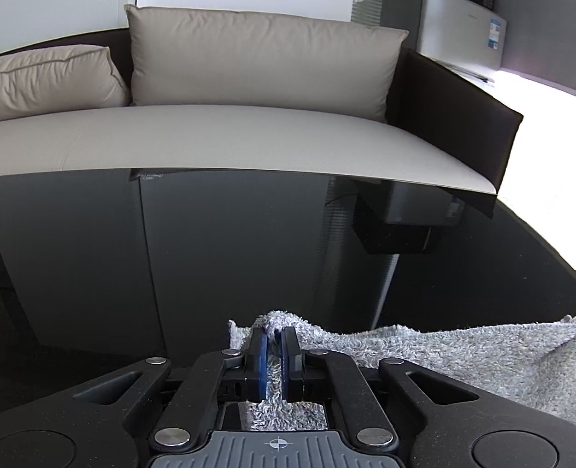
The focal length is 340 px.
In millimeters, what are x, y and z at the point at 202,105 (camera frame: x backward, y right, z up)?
(-1005, -263, 405)

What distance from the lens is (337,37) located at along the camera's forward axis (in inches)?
40.81

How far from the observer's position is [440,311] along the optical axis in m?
0.262

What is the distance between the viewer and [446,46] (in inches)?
48.25

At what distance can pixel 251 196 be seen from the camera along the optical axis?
1.322ft

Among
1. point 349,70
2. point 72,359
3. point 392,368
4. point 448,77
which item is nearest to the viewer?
point 392,368

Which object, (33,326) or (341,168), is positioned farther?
(341,168)

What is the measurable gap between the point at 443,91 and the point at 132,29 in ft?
3.486

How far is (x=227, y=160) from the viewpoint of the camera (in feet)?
1.963

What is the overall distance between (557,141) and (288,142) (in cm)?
117.0

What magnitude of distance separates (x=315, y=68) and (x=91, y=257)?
100.7cm

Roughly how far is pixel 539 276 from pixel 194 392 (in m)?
0.405

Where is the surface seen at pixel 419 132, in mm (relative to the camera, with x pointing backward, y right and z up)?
(-1142, 473, 370)

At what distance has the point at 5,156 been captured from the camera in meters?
0.566

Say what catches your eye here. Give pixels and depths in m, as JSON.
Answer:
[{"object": "silver fridge", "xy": [448, 24], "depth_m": 1.171}, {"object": "grey towel", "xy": [475, 360], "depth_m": 0.207}, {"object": "bench", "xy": [230, 139], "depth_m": 0.710}]

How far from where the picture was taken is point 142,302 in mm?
240

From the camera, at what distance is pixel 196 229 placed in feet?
1.092

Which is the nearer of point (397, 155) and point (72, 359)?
point (72, 359)
